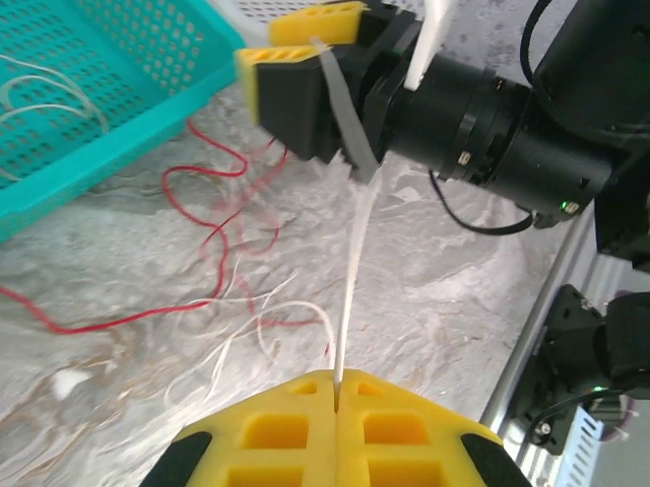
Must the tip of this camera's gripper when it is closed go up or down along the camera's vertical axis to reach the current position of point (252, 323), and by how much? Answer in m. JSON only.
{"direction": "down", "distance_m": 0.032}

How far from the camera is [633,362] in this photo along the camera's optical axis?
339mm

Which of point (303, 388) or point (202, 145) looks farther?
point (202, 145)

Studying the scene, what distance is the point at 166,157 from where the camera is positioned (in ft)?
1.184

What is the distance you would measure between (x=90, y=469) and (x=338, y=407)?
276 millimetres

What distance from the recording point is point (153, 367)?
29.8 centimetres

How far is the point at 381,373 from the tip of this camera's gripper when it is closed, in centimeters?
29.0

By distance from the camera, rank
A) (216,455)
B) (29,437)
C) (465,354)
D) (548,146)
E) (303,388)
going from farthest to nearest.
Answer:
(465,354)
(29,437)
(548,146)
(303,388)
(216,455)

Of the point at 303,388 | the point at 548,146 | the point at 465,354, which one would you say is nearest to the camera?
the point at 303,388

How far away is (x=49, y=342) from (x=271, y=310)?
164 mm

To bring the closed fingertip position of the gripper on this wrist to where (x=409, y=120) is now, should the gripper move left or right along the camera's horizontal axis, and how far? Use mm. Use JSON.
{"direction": "right", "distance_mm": 39}

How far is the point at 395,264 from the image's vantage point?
0.417m

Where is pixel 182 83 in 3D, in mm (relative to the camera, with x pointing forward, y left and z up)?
(352, 131, 143)

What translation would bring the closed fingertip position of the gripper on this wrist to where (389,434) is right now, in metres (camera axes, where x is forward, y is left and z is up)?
(-0.021, -0.009, 0.001)

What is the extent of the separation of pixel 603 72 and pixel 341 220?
0.283 m

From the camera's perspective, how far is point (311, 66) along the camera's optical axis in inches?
7.25

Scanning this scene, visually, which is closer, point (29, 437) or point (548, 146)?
point (548, 146)

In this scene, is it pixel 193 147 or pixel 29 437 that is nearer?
pixel 29 437

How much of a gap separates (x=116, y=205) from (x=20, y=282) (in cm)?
8.8

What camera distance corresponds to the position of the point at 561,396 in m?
0.420

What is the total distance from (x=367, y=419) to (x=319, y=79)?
0.161 m

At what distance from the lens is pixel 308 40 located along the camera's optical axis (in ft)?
0.786

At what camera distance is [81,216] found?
31.6cm

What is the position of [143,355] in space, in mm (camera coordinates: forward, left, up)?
(298, 140, -84)

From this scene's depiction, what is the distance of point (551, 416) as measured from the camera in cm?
40.7

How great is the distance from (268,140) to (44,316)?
249 millimetres

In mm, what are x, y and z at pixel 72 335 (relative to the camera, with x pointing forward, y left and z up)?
(285, 186, -66)
